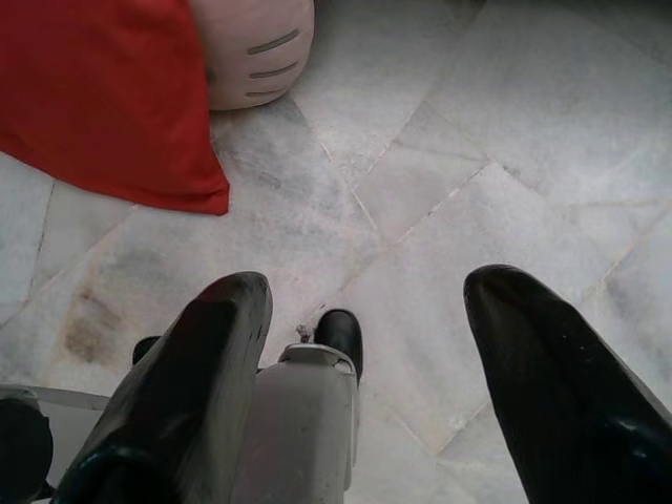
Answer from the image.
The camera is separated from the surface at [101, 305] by 66.0cm.
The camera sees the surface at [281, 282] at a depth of 64.3cm.
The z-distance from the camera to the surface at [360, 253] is 63.8cm.
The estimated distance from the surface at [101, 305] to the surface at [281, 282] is 28.9cm.
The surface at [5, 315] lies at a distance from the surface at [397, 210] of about 64.1cm.
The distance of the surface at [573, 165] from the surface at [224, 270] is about 55.3cm.
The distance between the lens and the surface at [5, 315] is 67.0cm.
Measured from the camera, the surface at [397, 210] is 64.0cm away.
